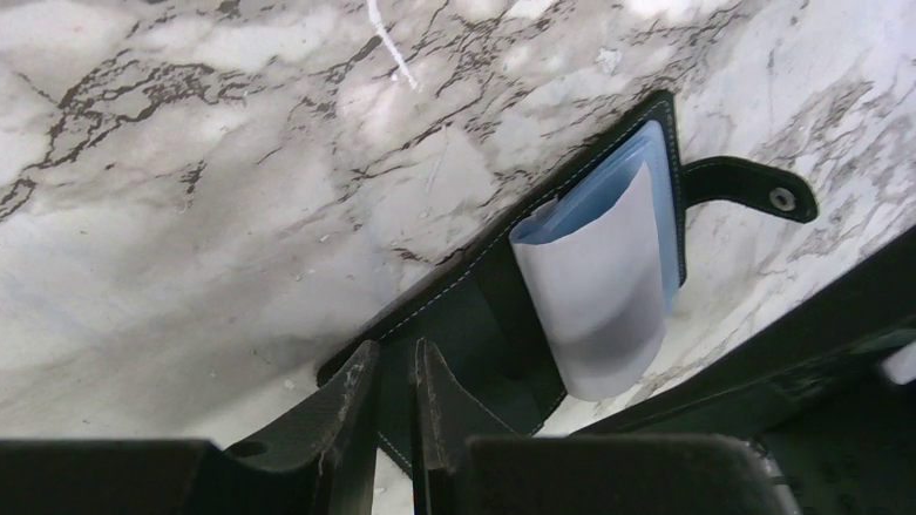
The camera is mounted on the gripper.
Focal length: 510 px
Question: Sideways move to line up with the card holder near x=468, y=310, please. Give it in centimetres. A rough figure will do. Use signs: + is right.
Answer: 2

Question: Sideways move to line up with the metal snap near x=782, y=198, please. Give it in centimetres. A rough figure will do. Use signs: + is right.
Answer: 14

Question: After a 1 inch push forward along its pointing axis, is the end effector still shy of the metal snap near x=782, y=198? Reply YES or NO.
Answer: YES

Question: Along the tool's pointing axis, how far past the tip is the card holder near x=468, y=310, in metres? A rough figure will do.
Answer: 0.02

